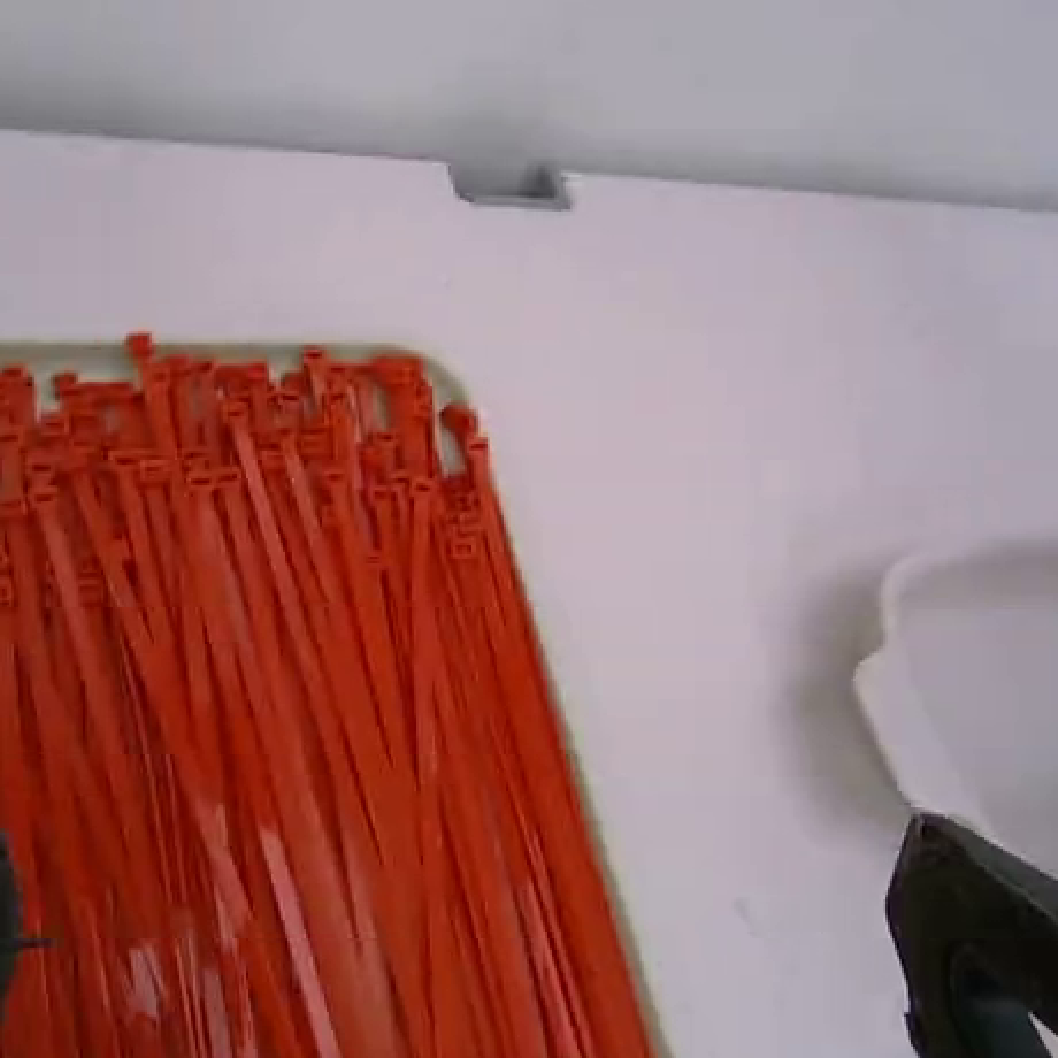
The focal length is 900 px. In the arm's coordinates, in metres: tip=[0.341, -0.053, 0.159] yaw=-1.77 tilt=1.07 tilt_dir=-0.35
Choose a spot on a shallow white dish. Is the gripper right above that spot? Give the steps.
Shallow white dish: at (1031, 698)
Spot straight below the gripper: (276, 1032)
Gap right in the image ~ 0.319 m
Gap up in the image ~ 0.138 m
Image right, in the arm's axes = (cos(yaw), sin(yaw)) = (cos(-1.77), sin(-1.77)) = (-0.198, -0.980)
Image up, in the arm's axes = (-sin(yaw), cos(yaw)) = (0.980, -0.198)
Move = gap right * image right + gap up * image up = 0.319 * (-0.198, -0.980) + 0.138 * (0.980, -0.198) = (0.072, -0.340) m
Goal = tip + move = (0.341, -0.053) + (0.072, -0.340) = (0.413, -0.393) m
Length of the move = sqrt(0.072**2 + (-0.340)**2) = 0.348 m
Lined up (within 0.02 m)? 0.348 >= 0.02, so no
